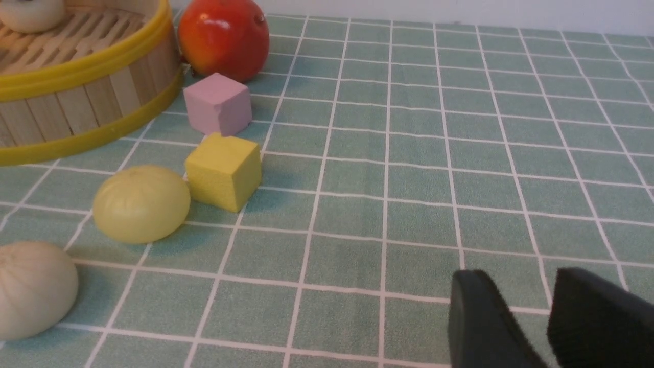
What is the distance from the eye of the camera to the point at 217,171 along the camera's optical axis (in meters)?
0.287

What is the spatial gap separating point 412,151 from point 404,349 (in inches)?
6.59

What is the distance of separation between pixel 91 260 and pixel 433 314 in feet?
0.664

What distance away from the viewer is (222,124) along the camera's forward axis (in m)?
0.352

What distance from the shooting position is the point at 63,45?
40.8cm

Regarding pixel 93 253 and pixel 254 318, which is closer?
pixel 254 318

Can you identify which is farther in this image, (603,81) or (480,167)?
(603,81)

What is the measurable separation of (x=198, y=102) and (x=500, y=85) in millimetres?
276

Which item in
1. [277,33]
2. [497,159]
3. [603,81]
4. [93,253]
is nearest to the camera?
[93,253]

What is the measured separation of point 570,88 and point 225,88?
12.49 inches

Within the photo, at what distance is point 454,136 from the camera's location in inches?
14.90

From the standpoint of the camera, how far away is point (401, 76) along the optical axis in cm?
44.5

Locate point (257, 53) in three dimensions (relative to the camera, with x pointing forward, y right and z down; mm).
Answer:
(399, -68, -119)

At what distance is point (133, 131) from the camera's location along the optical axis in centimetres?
36.7

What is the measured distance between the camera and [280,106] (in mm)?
403

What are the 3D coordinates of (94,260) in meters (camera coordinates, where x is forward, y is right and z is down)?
(0.277, -0.144, 0.041)

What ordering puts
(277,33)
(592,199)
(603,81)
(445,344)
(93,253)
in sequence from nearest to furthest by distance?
(445,344)
(93,253)
(592,199)
(603,81)
(277,33)

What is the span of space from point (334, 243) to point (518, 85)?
262 mm

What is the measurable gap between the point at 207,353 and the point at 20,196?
7.26 inches

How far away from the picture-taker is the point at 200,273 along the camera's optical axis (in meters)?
0.272

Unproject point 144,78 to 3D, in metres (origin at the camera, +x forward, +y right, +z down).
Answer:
(0.359, -0.148, -0.088)

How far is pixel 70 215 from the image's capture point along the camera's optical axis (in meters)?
0.302

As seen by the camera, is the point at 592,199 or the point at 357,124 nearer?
the point at 592,199
